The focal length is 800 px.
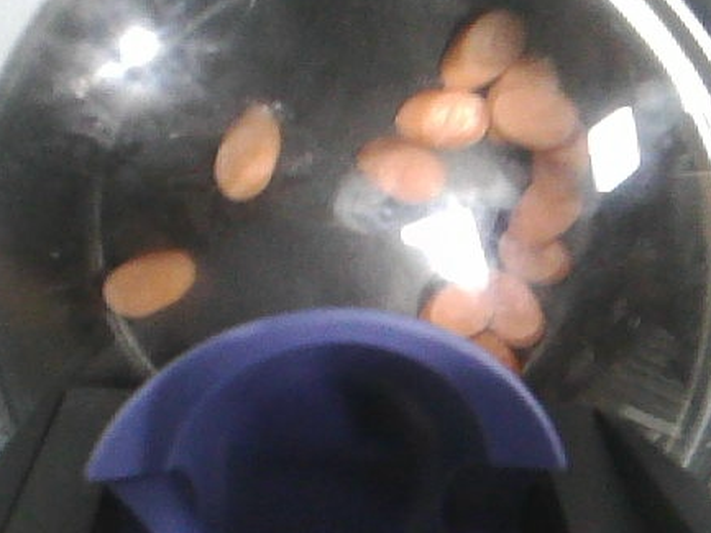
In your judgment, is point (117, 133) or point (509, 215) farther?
point (509, 215)

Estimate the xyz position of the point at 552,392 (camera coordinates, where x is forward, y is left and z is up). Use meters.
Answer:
(0.245, -0.059, -0.038)

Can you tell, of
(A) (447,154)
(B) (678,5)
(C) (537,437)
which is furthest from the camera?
(A) (447,154)

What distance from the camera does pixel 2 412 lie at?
211mm

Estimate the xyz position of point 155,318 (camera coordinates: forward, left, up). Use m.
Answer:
(0.237, 0.060, -0.016)

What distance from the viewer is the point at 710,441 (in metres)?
0.185

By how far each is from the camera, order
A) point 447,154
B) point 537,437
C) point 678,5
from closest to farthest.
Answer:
point 537,437
point 678,5
point 447,154

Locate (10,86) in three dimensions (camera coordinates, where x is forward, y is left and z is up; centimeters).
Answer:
(20.2, 8.7, 4.5)

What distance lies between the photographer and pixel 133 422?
0.283 feet

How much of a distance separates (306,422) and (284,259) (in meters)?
0.145

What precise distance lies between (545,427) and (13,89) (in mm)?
166

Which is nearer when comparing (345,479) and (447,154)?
(345,479)

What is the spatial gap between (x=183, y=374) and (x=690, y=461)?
0.140m

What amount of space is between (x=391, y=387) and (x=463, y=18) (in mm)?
164

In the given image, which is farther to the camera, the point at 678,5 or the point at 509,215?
the point at 509,215

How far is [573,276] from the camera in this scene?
0.247m

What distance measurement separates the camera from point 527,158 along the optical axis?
0.793 ft

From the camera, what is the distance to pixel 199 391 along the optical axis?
87mm

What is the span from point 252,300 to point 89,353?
0.049 meters

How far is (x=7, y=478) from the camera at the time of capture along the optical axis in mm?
87

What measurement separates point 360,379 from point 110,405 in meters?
0.032

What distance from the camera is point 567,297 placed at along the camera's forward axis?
0.816 feet

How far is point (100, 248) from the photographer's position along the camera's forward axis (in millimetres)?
230
